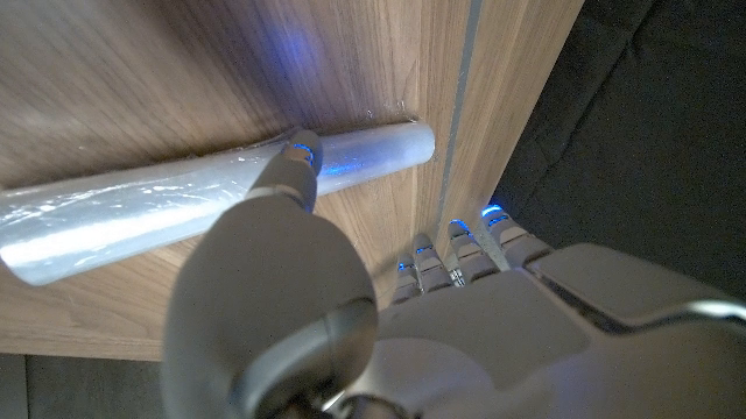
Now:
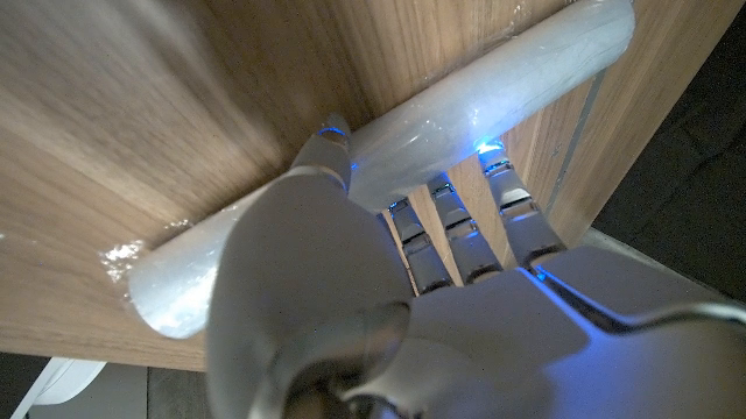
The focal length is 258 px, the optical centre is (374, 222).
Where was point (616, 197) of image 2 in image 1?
[501, 190]
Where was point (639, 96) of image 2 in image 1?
[495, 117]
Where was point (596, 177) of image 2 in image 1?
[477, 176]
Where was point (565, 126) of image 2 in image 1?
[440, 139]
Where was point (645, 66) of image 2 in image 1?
[493, 98]
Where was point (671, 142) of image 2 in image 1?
[531, 150]
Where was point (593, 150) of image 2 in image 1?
[469, 156]
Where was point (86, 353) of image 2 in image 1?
out of view
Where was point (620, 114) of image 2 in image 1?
[484, 130]
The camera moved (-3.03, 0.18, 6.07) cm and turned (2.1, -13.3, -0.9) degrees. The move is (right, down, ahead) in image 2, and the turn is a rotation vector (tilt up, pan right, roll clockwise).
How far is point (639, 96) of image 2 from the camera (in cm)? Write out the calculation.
In image 1: (495, 117)
Lens distortion: small, but non-square pixels can throw off triangulation
Depth by eye ≈ 33.5 cm
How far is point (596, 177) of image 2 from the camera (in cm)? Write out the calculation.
In image 1: (477, 176)
Lens distortion: small
Corrected for the turn = (477, 176) rotated by (-2.1, 13.3, 0.9) degrees = (555, 183)
Shift in x = 555 - 596 = -41 px
Pixels from centre = 555 - 374 = 181 px
Depth = (focal length × move right - pixels from centre × move ahead) / shift = (258 × (-3.03) - 181 × 6.07) / (-41) = (-781.74 - 1098.67) / (-41) = -1880.41 / (-41) = 45.9 cm
